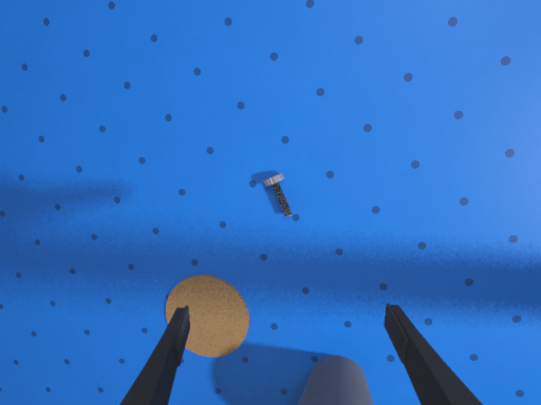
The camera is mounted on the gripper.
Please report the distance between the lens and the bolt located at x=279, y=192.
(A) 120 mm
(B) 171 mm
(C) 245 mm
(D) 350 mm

D

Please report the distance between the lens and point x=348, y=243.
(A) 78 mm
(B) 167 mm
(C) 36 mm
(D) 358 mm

D

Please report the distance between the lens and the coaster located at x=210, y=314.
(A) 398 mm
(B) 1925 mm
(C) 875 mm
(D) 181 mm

A

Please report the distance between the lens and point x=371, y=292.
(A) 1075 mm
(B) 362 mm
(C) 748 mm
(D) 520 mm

B

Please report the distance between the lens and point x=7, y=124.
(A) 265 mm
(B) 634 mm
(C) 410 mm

C

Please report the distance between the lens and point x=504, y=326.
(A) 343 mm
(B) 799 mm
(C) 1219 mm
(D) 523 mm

A

